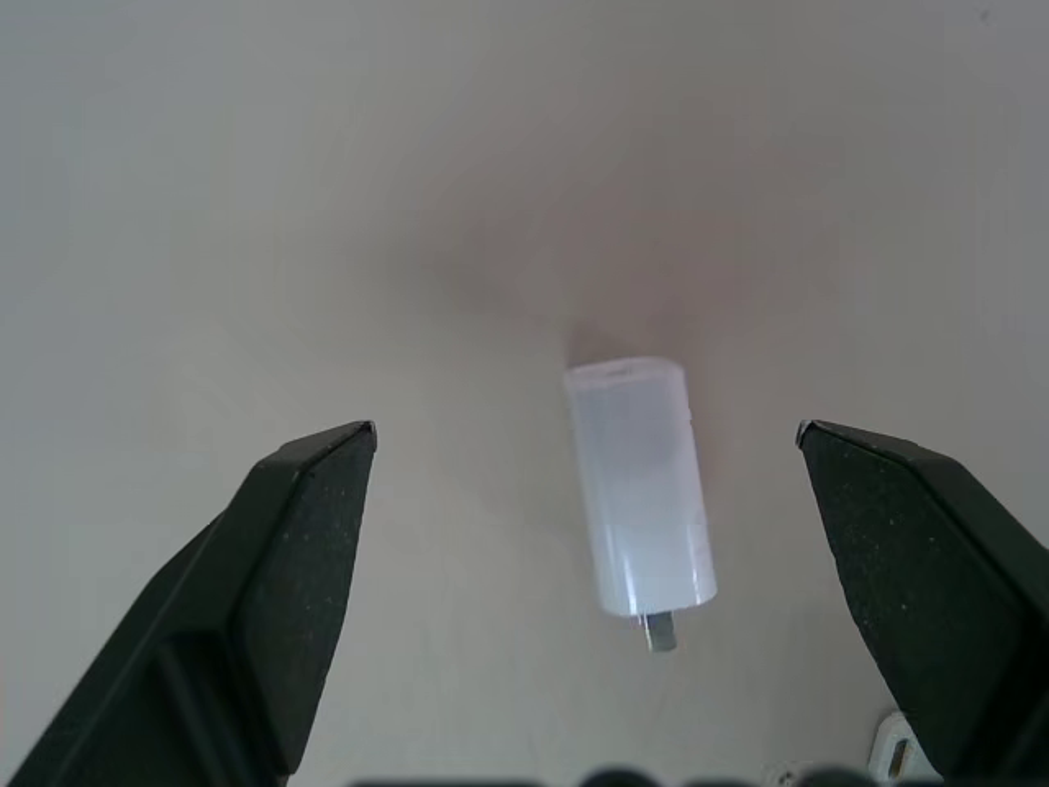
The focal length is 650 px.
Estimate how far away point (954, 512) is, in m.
0.068
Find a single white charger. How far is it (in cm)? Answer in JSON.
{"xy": [640, 486], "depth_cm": 12.8}
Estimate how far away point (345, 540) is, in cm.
8.8
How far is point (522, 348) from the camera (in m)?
0.144
